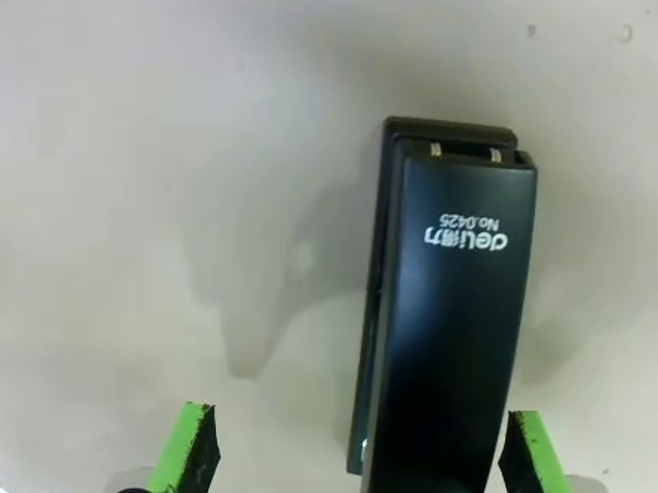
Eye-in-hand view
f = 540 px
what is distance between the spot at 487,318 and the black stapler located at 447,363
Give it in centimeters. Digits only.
1.2

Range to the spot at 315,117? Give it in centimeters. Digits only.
13.1

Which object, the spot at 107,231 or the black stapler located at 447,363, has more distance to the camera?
spot at 107,231

